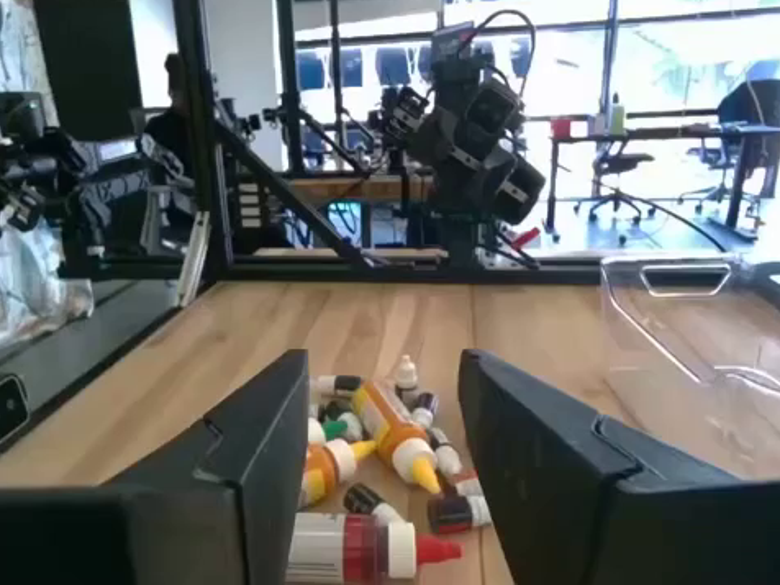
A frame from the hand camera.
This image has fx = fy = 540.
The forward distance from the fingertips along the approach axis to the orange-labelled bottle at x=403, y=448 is 20.1 centimeters.
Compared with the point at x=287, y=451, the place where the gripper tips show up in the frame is higher.
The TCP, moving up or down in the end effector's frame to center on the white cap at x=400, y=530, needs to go 16.6 centimeters down.
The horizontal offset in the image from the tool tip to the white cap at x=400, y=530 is 1.9 centimeters to the right.
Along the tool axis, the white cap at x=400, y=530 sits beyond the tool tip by 12.7 centimeters.
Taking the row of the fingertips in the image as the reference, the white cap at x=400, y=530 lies below it.
